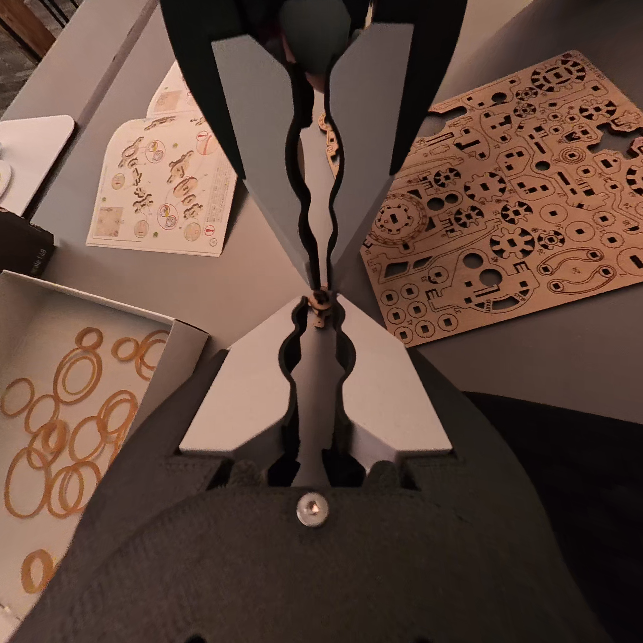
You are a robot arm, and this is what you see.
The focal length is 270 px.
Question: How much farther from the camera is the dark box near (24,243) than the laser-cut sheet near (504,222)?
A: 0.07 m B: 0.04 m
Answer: A

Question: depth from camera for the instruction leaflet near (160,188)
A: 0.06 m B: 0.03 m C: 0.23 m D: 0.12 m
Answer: C

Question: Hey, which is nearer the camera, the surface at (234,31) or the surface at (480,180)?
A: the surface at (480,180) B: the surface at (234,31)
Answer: B

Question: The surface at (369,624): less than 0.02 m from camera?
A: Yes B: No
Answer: B

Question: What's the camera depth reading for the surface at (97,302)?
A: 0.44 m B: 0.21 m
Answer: B

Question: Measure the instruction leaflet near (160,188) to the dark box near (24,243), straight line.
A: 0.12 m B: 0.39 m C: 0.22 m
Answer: A

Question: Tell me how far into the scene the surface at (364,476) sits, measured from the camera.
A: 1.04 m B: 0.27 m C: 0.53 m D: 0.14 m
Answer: D

